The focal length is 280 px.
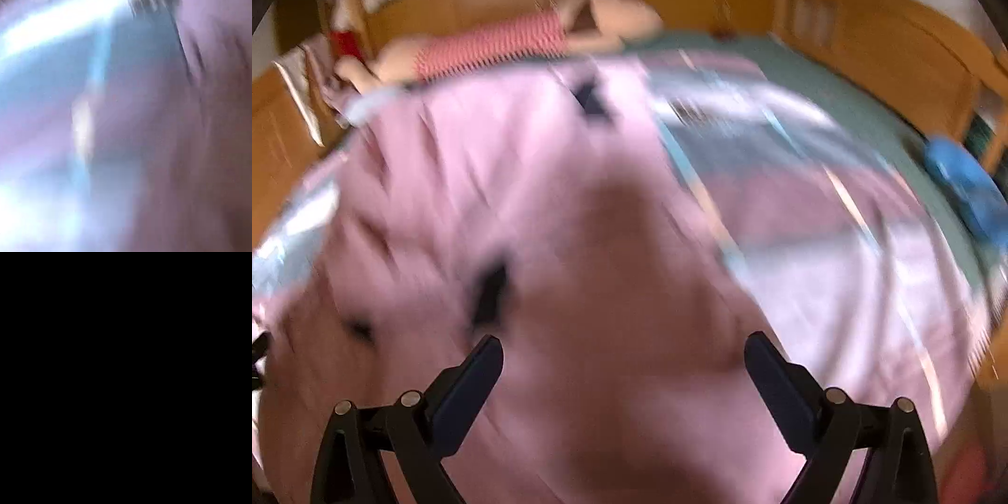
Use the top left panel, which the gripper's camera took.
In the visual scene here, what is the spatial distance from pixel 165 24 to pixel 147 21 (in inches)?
1.22

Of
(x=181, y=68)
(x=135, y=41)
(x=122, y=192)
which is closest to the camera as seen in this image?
(x=122, y=192)

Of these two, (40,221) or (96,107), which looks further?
(96,107)

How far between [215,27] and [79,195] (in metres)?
0.170

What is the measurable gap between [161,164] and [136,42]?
17.8 cm

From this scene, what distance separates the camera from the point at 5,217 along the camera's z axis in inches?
8.20

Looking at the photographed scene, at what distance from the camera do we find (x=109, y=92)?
10.30 inches

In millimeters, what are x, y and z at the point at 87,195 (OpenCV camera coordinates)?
(-28, 48, 193)

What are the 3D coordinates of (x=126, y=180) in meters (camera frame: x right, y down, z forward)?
(0.000, 0.037, 0.189)

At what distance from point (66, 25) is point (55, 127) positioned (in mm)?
226

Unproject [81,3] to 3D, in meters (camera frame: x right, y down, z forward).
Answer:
(-0.068, -0.194, 0.407)

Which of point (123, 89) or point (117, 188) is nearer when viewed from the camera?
point (117, 188)

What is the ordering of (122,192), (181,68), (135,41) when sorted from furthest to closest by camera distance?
(135,41)
(181,68)
(122,192)

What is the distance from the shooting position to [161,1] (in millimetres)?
369

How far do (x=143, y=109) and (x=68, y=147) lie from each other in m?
0.070

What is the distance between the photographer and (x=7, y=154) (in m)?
0.254

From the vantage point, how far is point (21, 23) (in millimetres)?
465

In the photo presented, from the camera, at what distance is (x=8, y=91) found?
0.350m

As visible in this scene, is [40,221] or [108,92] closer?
[40,221]

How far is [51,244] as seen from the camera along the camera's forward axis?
0.579 ft

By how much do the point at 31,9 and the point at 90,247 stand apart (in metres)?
0.556

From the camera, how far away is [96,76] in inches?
11.60

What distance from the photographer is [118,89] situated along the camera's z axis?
0.855 ft
